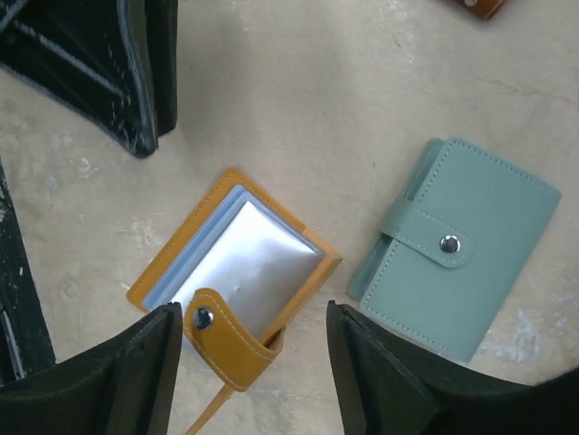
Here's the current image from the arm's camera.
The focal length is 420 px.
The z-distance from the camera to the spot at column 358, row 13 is 251 millimeters.
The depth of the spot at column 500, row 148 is 252 millimeters.
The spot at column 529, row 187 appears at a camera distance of 224 millimeters.
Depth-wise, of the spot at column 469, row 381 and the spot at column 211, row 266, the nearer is the spot at column 469, row 381.
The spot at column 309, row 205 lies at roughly 253 millimeters from the camera.
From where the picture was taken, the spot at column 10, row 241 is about 257 millimeters away.
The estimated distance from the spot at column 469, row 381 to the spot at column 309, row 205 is 183 millimeters.
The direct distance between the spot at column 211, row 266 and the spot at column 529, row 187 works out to 176 millimeters.
